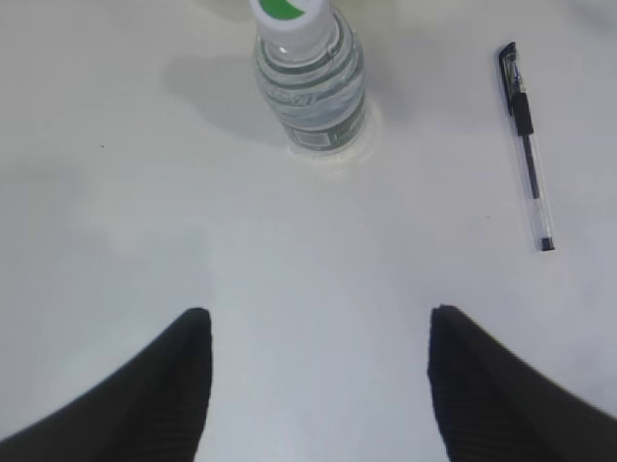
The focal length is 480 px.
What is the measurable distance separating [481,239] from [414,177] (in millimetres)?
65

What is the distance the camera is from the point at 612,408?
32.4 cm

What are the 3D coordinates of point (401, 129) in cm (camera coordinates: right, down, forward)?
(6.8, -7.4, 35.2)

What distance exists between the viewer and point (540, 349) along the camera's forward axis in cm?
33.2

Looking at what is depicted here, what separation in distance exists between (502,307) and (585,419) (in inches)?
11.04

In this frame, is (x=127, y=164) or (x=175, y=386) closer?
(x=175, y=386)

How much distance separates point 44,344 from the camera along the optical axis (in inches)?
14.57

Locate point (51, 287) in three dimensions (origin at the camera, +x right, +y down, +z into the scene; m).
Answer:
(-0.195, 0.043, 0.373)

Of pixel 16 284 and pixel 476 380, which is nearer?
pixel 476 380

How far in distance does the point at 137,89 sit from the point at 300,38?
8.90 inches

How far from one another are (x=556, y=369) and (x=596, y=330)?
0.124ft

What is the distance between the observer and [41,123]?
383mm

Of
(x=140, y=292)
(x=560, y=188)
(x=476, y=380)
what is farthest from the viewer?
(x=140, y=292)

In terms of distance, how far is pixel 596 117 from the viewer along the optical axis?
1.107ft

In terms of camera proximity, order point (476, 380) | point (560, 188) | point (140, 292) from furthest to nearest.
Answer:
point (140, 292) > point (560, 188) > point (476, 380)

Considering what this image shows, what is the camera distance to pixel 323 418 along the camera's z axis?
13.54 inches

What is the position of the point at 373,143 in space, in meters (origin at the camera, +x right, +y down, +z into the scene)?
(0.048, -0.064, 0.353)

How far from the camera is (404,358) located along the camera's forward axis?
13.41 inches

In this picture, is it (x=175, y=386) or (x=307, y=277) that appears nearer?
(x=175, y=386)

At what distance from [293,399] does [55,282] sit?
0.20 m

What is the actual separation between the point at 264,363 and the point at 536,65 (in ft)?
0.95

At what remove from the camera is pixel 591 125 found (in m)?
0.34

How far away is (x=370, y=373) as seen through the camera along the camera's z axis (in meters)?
0.34
